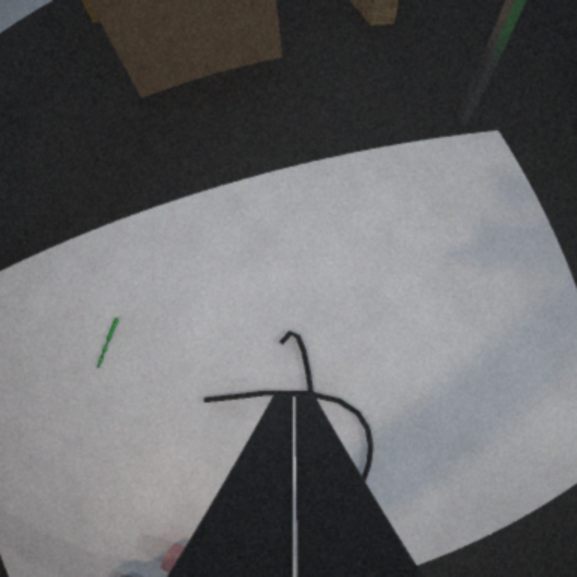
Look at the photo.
[request] how much do i slide the jaws over and up or down so they're lined up on pixel (272, 262)
[reply] left 0.025m / up 0.015m
[request] would 0.61m of forward travel leave the gripper short of pixel (412, 322)
[reply] no
[request] The distance from the gripper fingertips to the drill bit at (108, 340) is what?
[reply] 0.367m
[request] How much farther forward along the gripper's pointing direction is pixel (272, 262) than the fingertips?
[reply] 0.310m
[request] How far is pixel (265, 286) from where the fingertips are?
[reply] 0.300m
